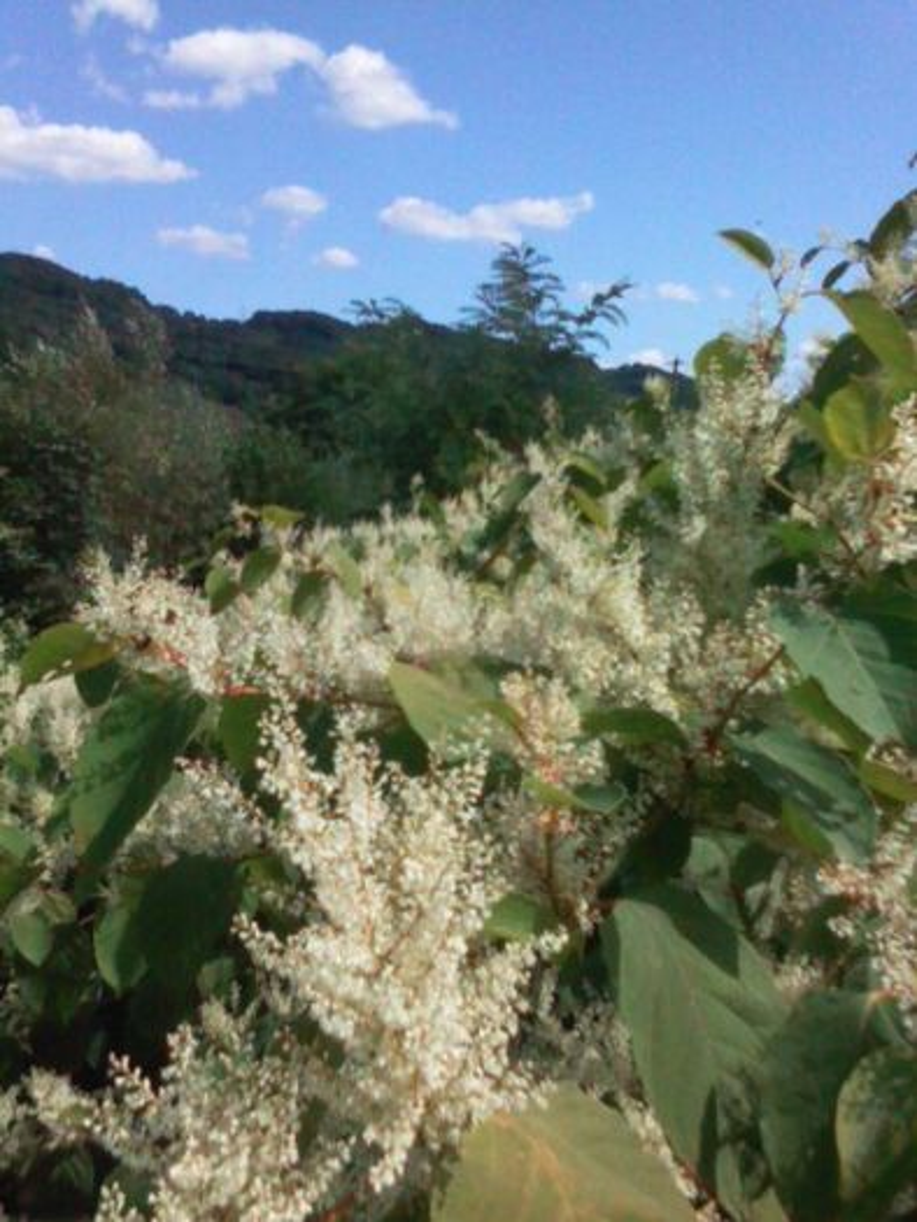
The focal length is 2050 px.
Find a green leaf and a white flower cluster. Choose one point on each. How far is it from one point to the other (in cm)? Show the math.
Green leaf: pixel (690, 1013), depth ≈ 69.2 cm
White flower cluster: pixel (394, 946), depth ≈ 63.0 cm
Difference across the image ≈ 10.3 cm
Depth difference = 69.2 − 63.0 = 6.2 cm
Distance = √(difference across the image² + depth difference²) = √(10.3² + 6.2²) = 12.0 cm
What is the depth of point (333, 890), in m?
0.63
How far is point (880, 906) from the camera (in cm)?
70.0
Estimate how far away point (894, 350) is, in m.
0.83
